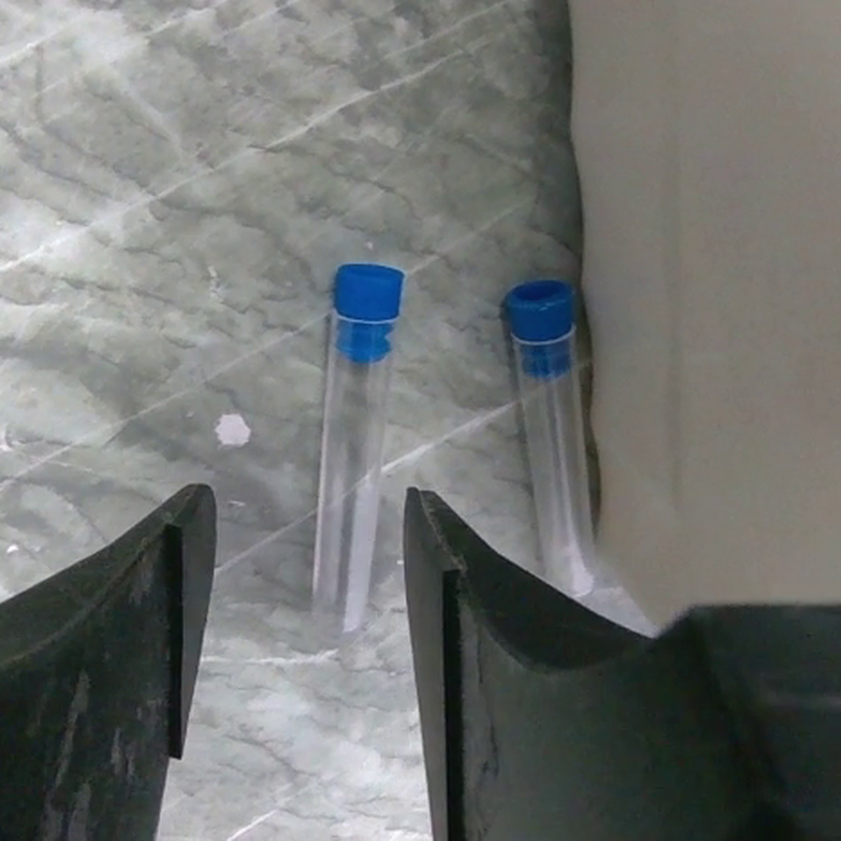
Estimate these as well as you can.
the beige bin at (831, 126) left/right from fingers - 6 centimeters right
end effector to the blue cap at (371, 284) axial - 3 centimeters
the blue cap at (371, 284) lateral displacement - 1 centimeter right
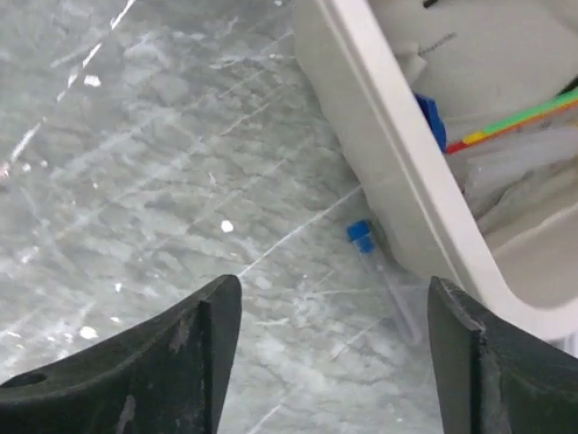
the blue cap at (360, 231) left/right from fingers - 1 centimeter right
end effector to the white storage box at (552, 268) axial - 5 centimeters
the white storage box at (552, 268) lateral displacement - 10 centimeters right
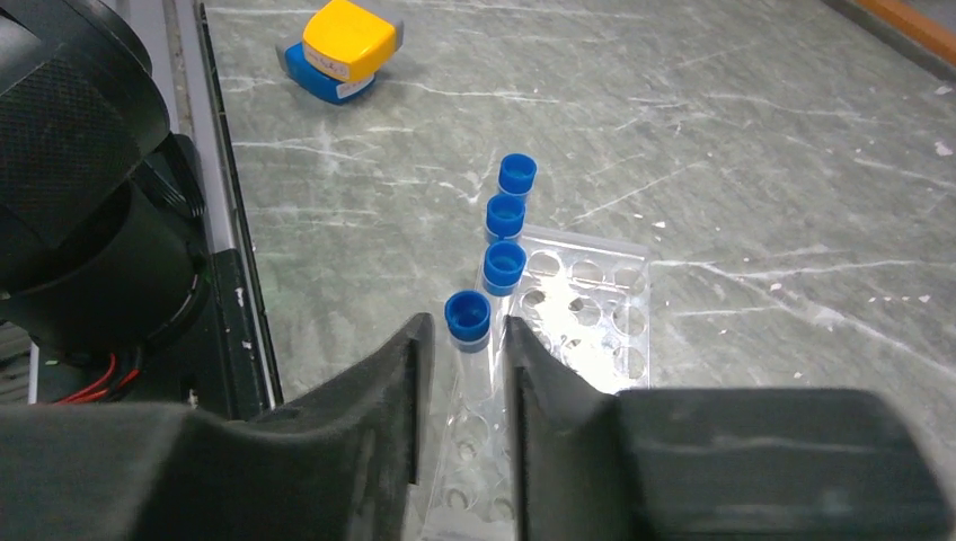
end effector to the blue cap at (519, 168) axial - 6 centimeters
